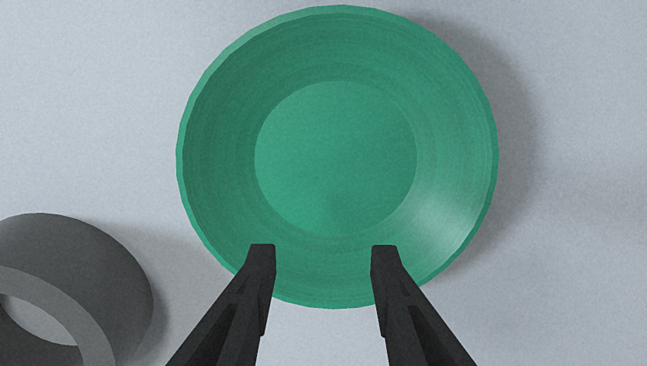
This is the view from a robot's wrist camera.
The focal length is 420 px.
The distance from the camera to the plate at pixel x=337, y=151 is 0.206 m.
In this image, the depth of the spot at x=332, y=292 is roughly 0.217 m.
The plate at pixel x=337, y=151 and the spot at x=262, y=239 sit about 0.060 m from each other.
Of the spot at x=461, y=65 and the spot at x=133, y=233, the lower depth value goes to the spot at x=461, y=65.
